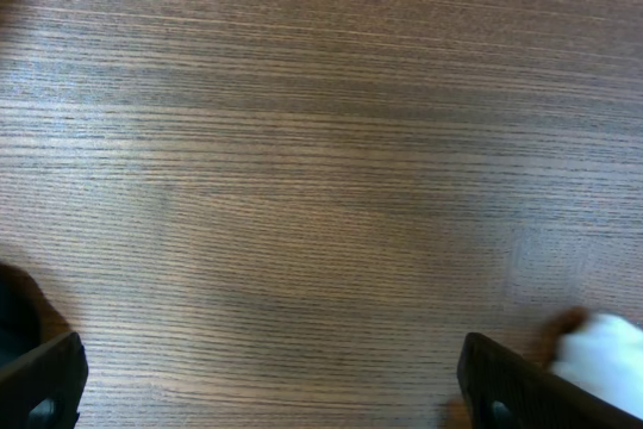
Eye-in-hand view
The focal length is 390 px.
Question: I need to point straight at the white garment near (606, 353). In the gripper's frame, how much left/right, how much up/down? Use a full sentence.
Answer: Aligning the claw with the white garment near (606, 353) in the tool frame takes 0.169 m right and 0.076 m down.

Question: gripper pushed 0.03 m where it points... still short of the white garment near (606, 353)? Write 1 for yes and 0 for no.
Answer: 1

